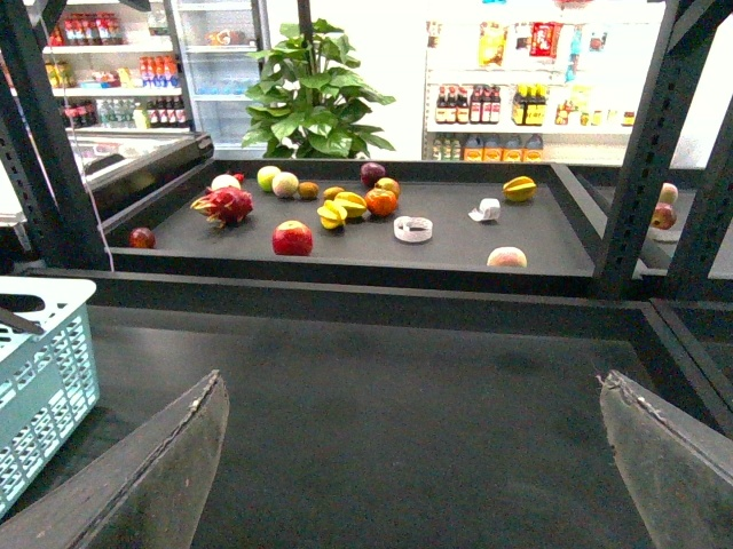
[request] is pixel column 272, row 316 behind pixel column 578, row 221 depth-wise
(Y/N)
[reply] N
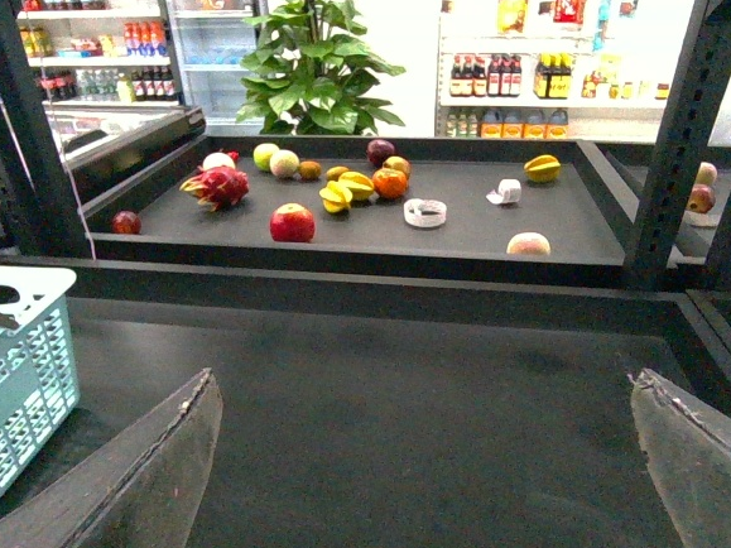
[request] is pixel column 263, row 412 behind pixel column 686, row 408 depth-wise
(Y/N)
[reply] Y
